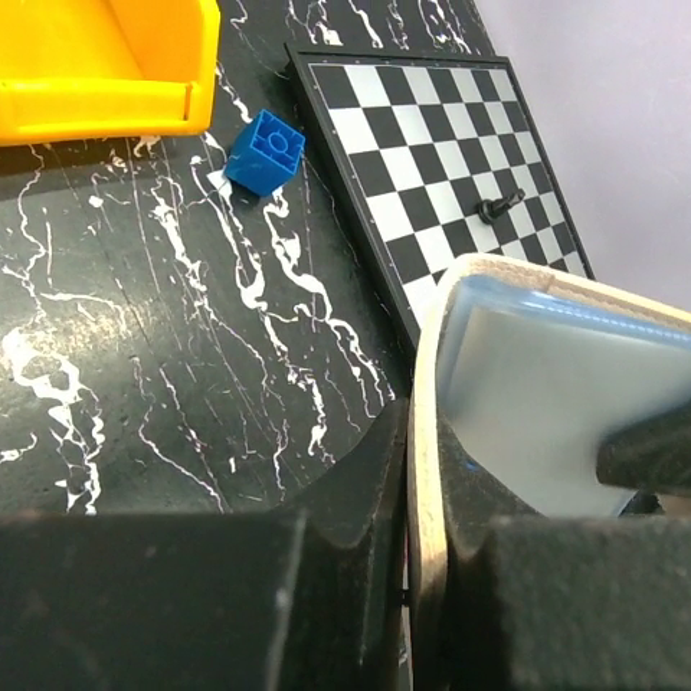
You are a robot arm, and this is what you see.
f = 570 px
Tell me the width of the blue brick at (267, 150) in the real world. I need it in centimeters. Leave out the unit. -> 4
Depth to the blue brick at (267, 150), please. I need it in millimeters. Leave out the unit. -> 351
